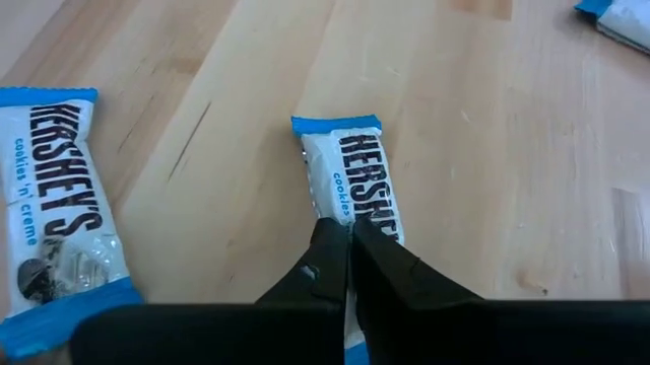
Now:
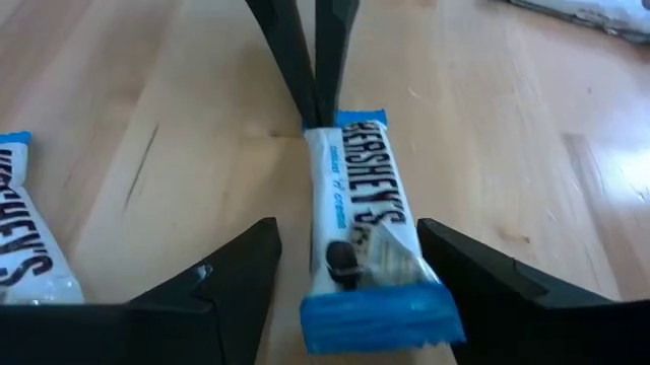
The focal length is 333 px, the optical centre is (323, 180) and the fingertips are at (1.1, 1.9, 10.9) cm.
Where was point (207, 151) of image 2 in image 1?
[250, 138]
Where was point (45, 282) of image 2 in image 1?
[94, 237]
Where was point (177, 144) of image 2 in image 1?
[223, 124]
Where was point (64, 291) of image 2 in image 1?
[109, 249]
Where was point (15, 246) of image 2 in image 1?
[74, 201]
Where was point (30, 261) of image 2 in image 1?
[85, 216]
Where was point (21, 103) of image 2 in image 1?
[93, 60]
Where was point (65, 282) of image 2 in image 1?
[110, 240]
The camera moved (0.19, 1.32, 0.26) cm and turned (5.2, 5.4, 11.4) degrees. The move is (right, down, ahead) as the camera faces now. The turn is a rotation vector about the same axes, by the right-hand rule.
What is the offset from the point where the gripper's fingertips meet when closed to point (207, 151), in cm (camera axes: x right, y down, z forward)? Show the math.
Match in image 1: (250, 138)
Lens distortion: small
Corrected for the turn = (250, 138) rotated by (-5.2, -5.4, -11.4) degrees = (213, 186)
Shift in y = 186 - 151 = 35 px
Pixels from centre = 186 - 180 = 6 px
Depth = (focal length * move down - pixels from centre * move ahead) / shift = (333 * 1.32 - 6 * 0.26) / 35 = (439.56 - 1.56) / 35 = 438 / 35 = 12.5 cm
Right of the camera = (x - centre x) * depth / focal length = (207 - 323) * 12.5 / 333 = -4.4 cm
Down from the camera = (y - centre y) * depth / focal length = (151 - 180) * 12.5 / 333 = -1.1 cm
Offset = (right, down, depth) - fingertips = (-4.4, -1.1, 12.5) - (1.1, 1.9, 10.9) = (-5.5, -3.0, 1.6) cm
Between the fingers? no
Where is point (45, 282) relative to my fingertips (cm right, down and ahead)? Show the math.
Match in image 1: (94, 237)
Lens distortion: small
Corrected for the turn = (94, 237) rotated by (-5.2, -5.4, -11.4) degrees = (58, 326)
Shift in y = 326 - 282 = 44 px
Pixels from centre = 326 - 180 = 146 px
Depth = (focal length * move down - pixels from centre * move ahead) / shift = (333 * 1.32 - 146 * 0.26) / 44 = (439.56 - 37.96) / 44 = 401.6 / 44 = 9.1 cm
Right of the camera = (x - centre x) * depth / focal length = (45 - 323) * 9.1 / 333 = -7.6 cm
Down from the camera = (y - centre y) * depth / focal length = (282 - 180) * 9.1 / 333 = 2.8 cm
Offset = (right, down, depth) - fingertips = (-7.6, 2.8, 9.1) - (1.1, 1.9, 10.9) = (-8.7, 0.9, -1.8) cm
Between the fingers? no
